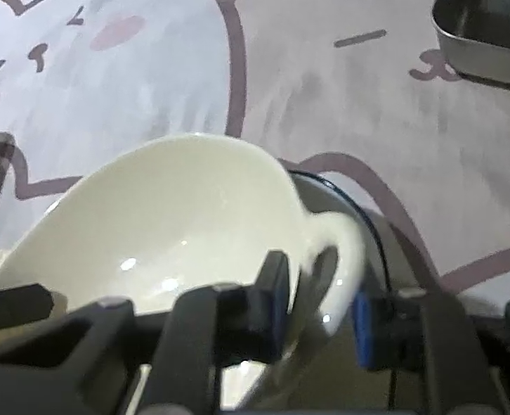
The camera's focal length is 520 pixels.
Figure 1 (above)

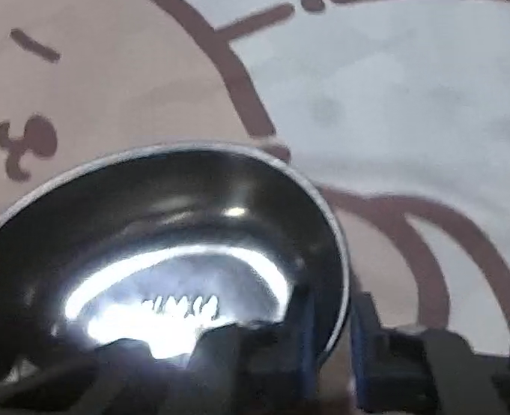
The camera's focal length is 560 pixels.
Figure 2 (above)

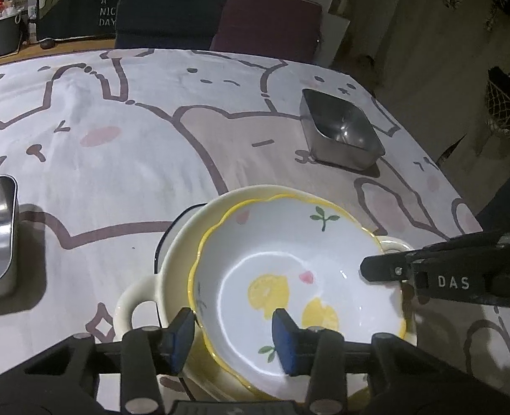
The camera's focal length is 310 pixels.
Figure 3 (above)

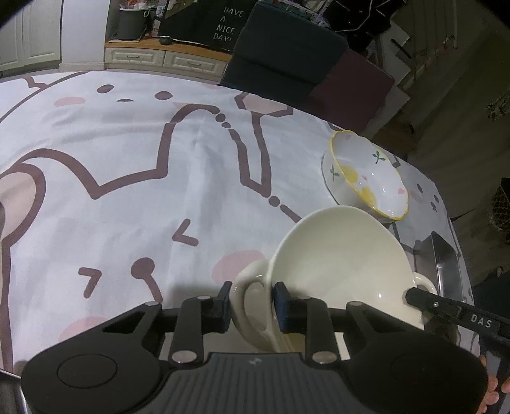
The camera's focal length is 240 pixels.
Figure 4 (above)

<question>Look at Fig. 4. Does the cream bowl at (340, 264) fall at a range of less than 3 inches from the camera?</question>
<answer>no</answer>
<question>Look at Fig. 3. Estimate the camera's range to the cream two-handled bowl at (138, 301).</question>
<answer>about 6 inches</answer>
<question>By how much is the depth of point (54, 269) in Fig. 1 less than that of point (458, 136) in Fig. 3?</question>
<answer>73 inches</answer>
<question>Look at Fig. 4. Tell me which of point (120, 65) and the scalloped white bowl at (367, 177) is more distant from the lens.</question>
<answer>point (120, 65)</answer>
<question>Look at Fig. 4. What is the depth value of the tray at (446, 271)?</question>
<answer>about 12 inches</answer>
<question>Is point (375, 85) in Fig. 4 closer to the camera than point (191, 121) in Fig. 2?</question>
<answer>no</answer>
